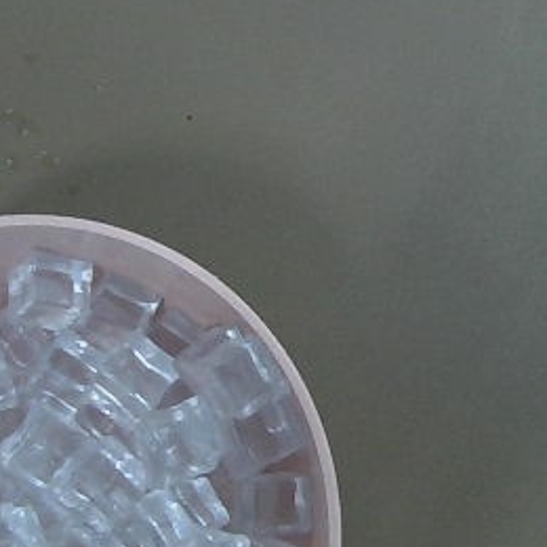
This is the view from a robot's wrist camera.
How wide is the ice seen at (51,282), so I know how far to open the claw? Around 1.0 inches.
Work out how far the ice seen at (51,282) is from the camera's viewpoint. Around 13.1 inches.
